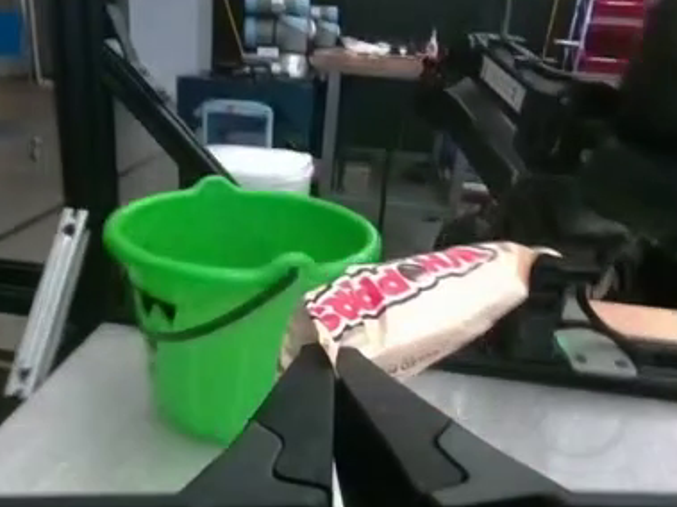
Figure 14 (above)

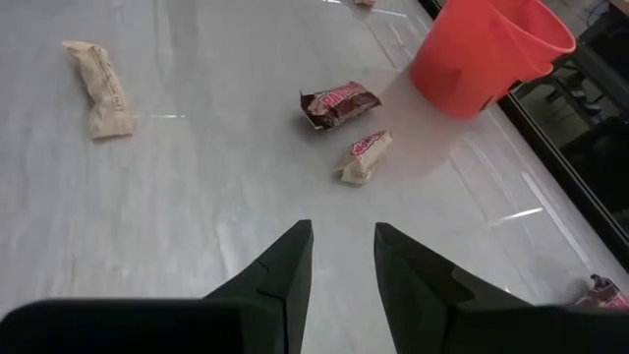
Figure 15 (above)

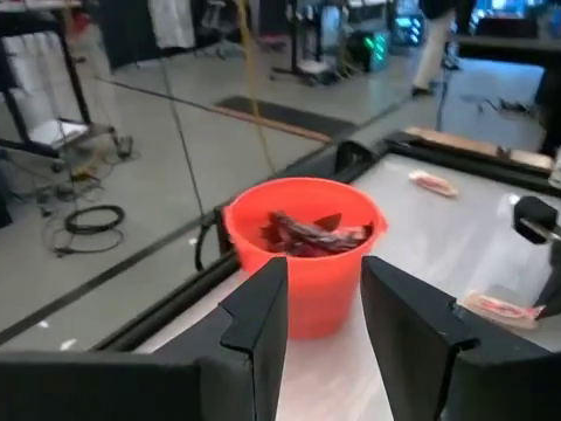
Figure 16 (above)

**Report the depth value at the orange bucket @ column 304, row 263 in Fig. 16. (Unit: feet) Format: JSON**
{"value_ft": 1.1}

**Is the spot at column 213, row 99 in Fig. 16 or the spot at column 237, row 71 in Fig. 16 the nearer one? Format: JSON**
{"value": "spot at column 213, row 99 in Fig. 16"}

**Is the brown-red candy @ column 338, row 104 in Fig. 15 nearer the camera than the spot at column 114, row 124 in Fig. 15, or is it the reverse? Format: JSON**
{"value": "spot at column 114, row 124 in Fig. 15"}

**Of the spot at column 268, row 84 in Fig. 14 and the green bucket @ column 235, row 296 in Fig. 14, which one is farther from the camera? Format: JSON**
{"value": "spot at column 268, row 84 in Fig. 14"}

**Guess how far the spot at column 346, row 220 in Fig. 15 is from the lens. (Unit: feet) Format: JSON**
{"value_ft": 0.8}

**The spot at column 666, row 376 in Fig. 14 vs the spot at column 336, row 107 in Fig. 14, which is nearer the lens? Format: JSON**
{"value": "spot at column 666, row 376 in Fig. 14"}

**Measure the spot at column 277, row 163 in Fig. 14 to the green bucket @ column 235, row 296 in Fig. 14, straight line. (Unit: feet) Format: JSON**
{"value_ft": 6.1}

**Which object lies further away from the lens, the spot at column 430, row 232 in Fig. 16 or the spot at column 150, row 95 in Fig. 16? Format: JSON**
{"value": "spot at column 150, row 95 in Fig. 16"}

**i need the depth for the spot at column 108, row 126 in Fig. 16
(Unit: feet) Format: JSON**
{"value_ft": 9.7}

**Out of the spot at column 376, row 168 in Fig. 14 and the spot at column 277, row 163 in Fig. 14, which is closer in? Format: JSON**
{"value": "spot at column 277, row 163 in Fig. 14"}

